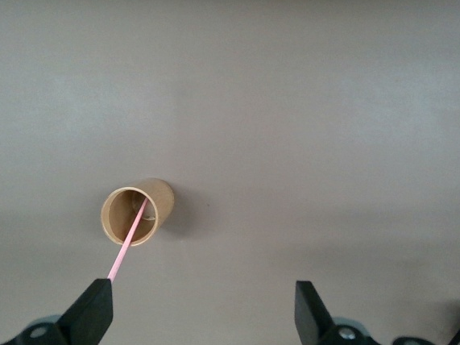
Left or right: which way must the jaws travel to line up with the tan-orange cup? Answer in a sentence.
With the gripper as reference, the tan-orange cup sits to the left.
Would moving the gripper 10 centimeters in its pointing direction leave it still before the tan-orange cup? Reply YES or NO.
YES
